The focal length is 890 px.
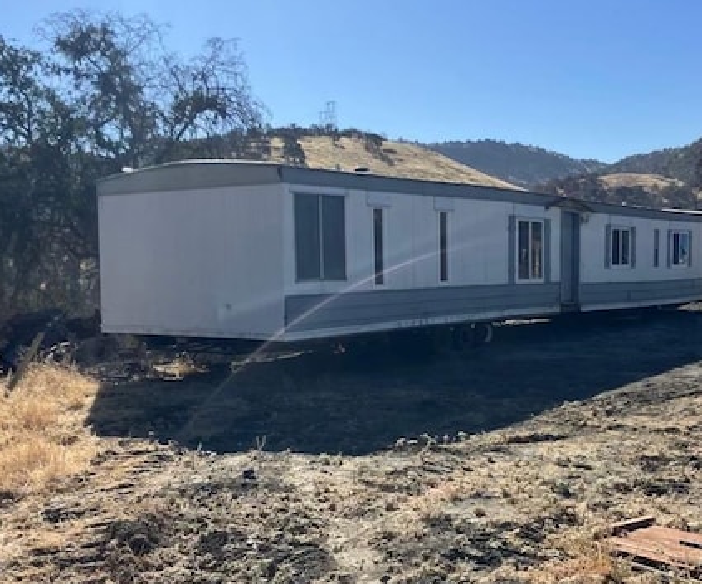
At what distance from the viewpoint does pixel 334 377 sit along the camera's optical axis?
11.2 meters

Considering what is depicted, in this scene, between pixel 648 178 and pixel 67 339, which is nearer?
pixel 67 339

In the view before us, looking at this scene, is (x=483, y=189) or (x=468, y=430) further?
(x=483, y=189)

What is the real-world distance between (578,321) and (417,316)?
7.34 m

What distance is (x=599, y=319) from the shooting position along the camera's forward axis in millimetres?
19035

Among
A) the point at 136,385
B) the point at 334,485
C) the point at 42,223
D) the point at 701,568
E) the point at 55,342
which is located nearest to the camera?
the point at 701,568

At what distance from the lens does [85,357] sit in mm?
12667

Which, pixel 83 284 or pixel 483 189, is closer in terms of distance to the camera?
pixel 483 189

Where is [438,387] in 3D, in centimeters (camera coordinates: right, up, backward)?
(102, -110, -1029)

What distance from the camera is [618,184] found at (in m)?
51.0

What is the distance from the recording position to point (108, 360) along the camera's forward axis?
12.6 metres

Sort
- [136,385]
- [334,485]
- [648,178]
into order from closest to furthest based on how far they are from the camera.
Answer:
1. [334,485]
2. [136,385]
3. [648,178]

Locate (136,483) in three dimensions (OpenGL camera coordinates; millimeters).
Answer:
(-1486, -1332, -6176)

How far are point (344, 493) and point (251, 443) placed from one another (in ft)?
6.05

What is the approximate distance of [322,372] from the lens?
38.3 ft

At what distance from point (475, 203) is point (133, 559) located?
390 inches

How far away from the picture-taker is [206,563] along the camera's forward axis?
180 inches

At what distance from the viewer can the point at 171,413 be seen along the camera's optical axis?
8.86 meters

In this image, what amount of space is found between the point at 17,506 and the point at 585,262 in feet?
42.5

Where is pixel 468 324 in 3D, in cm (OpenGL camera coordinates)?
(178, -49, -1348)

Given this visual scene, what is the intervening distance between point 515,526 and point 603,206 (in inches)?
524

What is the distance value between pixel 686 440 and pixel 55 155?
1530 cm

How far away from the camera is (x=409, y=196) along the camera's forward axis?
40.0ft
